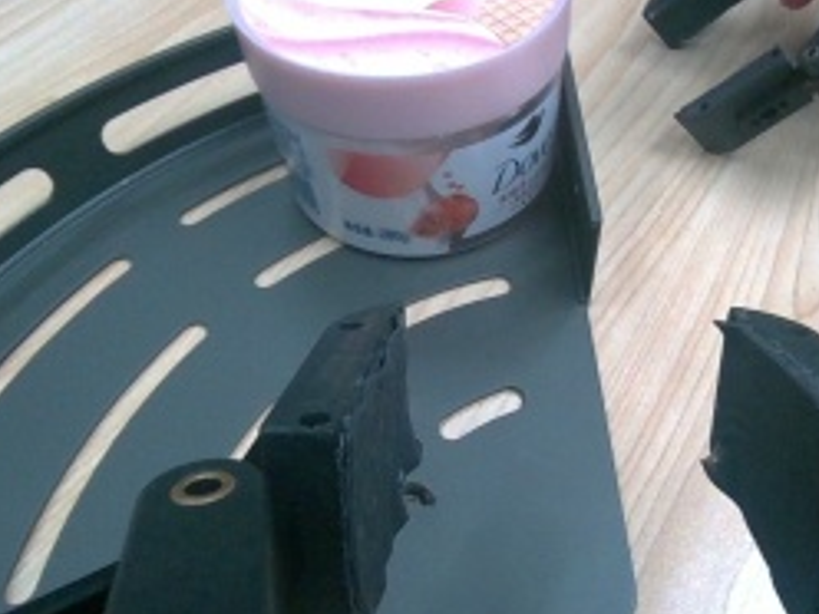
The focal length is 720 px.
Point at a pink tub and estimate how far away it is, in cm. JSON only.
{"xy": [401, 84], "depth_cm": 17.7}
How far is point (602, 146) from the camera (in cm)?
26.5
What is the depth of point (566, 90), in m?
0.219
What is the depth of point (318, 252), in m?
0.235
